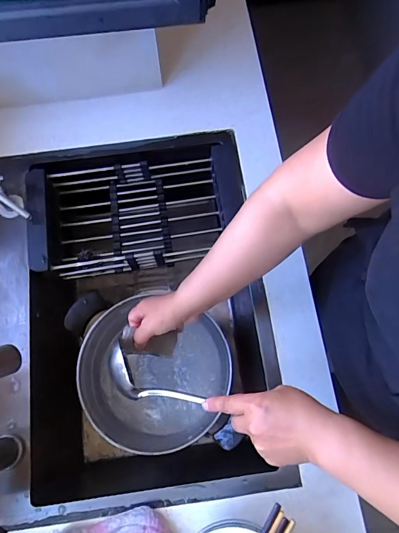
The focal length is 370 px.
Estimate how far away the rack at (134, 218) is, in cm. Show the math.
Edges: (27, 225), (243, 199)
True size ≈ 39.2 cm
Apparent size = √((243 − 27)² + (225 − 199)²) = 218 px
Distance from the camera = focal length × true size / apparent size = 370 × 39.2 / 218 = 66.5 cm
